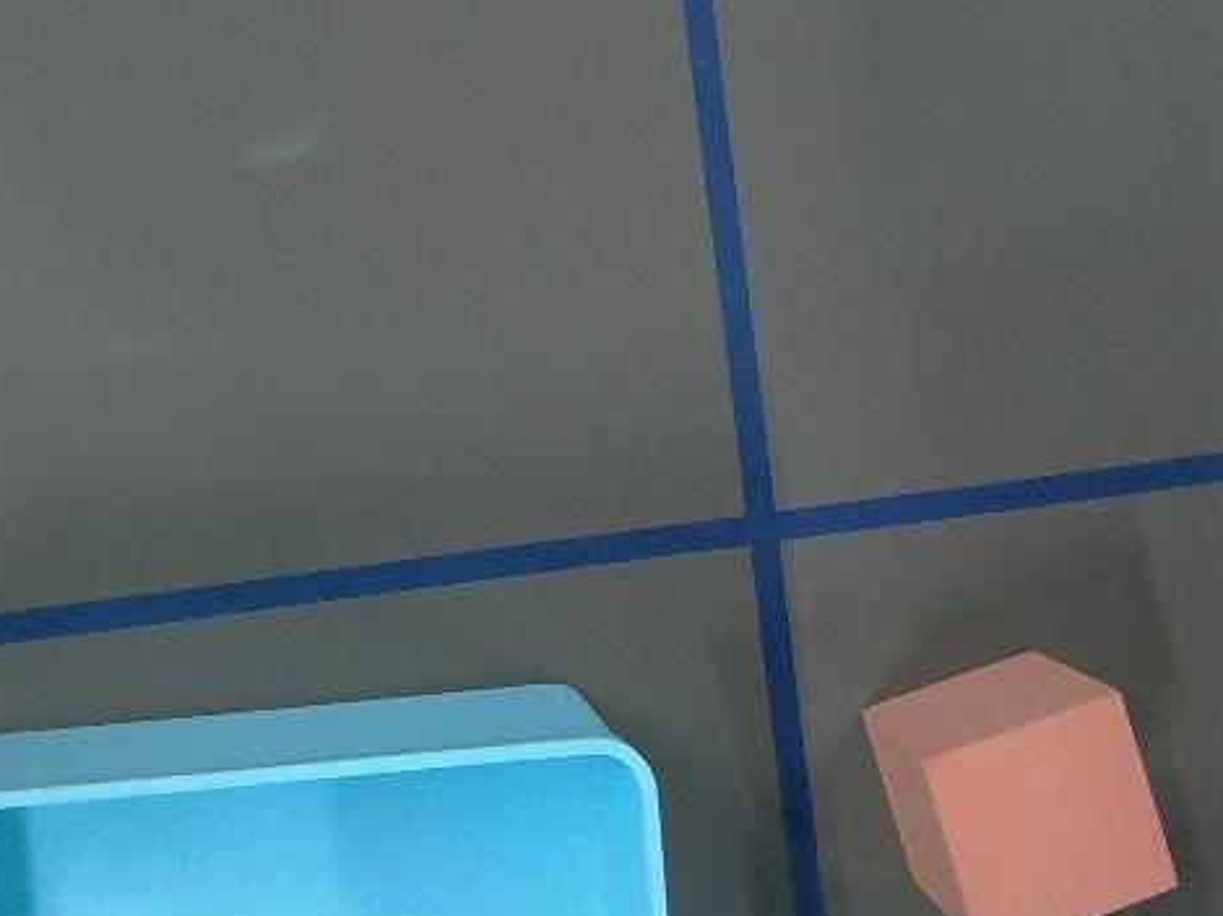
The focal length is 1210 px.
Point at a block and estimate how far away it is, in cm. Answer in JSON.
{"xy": [1010, 763], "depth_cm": 35.4}
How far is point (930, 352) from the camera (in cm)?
41.1
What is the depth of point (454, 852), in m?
0.40
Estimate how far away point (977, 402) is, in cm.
41.2
